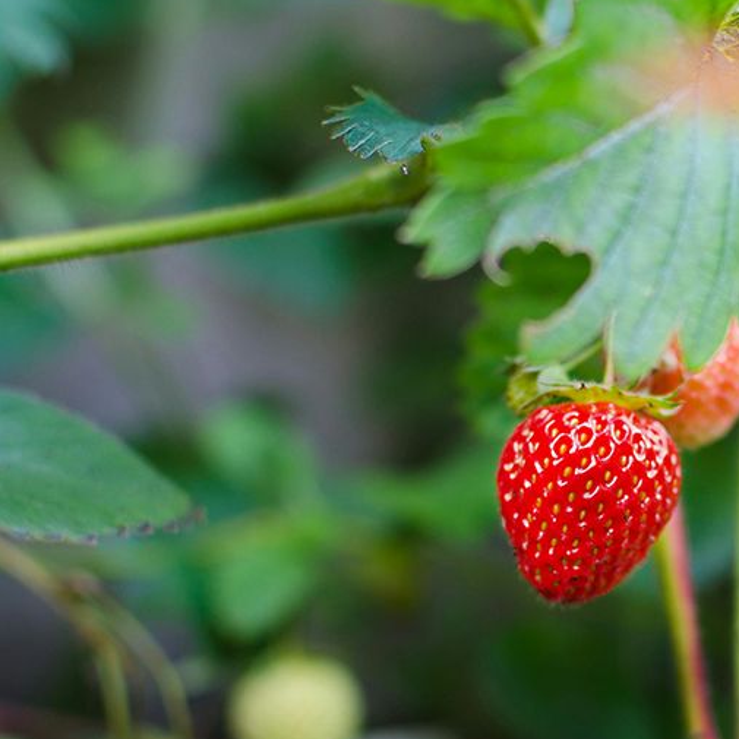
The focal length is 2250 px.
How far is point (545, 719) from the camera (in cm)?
39.3
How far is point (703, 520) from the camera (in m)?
0.37
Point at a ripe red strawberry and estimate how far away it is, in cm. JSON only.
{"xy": [586, 496], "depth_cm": 24.1}
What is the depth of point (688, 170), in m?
0.22
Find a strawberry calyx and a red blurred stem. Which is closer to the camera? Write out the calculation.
Strawberry calyx: pixel (577, 391), depth ≈ 25.3 cm
Red blurred stem: pixel (689, 656), depth ≈ 29.5 cm
Comparison: 25.3 < 29.5
Closer: strawberry calyx
